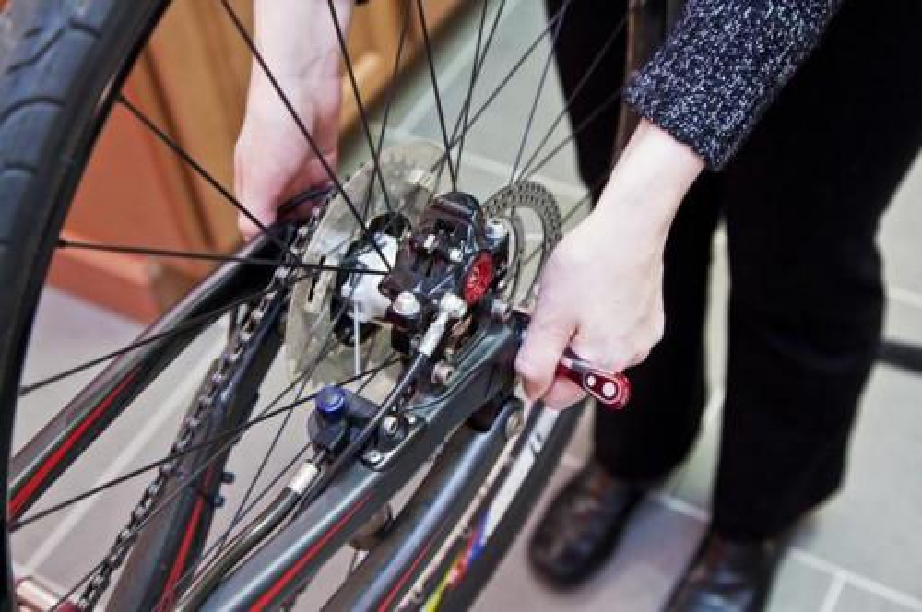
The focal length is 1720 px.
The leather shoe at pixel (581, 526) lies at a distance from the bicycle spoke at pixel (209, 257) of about 3 feet.
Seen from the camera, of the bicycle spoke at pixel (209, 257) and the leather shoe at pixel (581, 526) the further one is the leather shoe.
